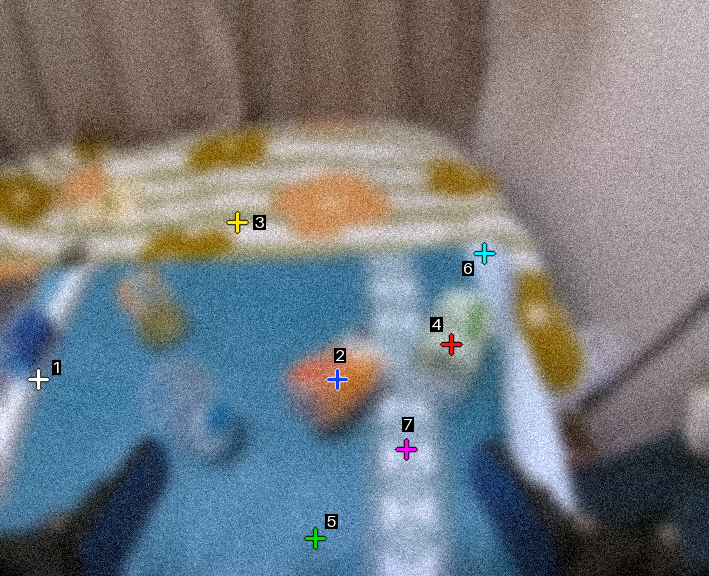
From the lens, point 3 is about 808 millimetres away.
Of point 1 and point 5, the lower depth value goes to point 5.
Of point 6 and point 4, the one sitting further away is point 6.
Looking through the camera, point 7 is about 288 millimetres away.
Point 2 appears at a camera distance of 274 millimetres.
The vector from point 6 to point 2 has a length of 287 millimetres.
